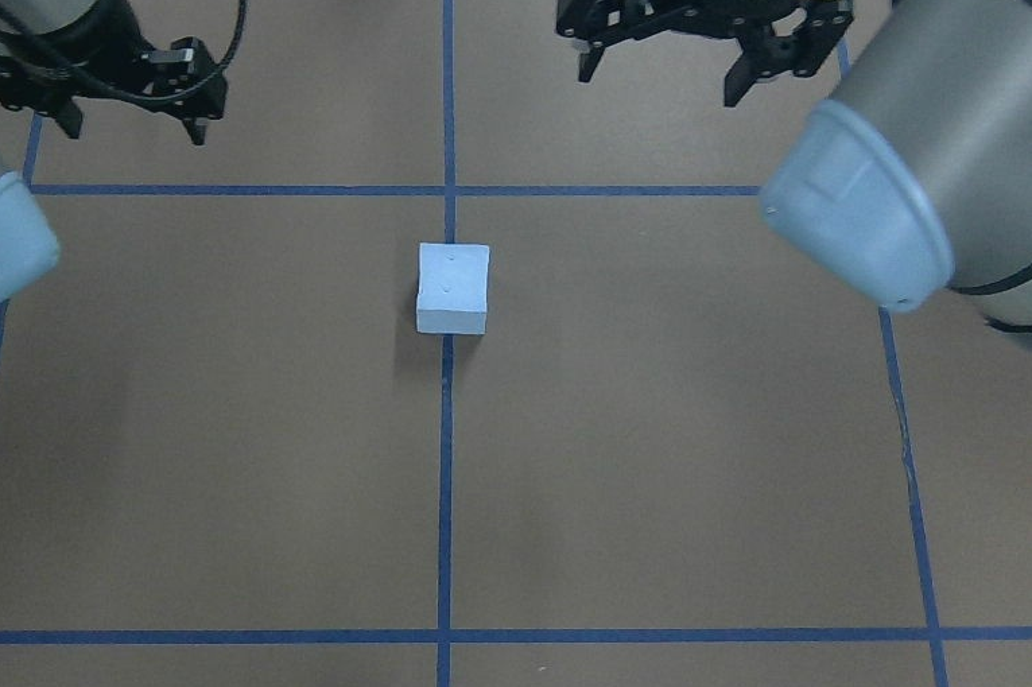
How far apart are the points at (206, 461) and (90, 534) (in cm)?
11.0
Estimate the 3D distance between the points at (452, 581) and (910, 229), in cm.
53.9
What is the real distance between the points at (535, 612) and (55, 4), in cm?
55.9
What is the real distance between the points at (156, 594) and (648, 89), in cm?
64.8
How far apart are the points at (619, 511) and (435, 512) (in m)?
0.15
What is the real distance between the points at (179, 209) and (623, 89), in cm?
44.8
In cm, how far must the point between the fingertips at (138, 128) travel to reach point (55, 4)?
19.4
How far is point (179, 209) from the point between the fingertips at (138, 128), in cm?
20.7
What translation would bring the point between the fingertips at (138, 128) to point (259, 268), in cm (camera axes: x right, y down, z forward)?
4.9, 9.6, 18.0
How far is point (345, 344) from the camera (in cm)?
84.6
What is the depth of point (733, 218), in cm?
89.2
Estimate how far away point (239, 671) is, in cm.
74.5
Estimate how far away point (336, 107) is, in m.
0.93
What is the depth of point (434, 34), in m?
0.97
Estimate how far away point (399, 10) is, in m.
0.97
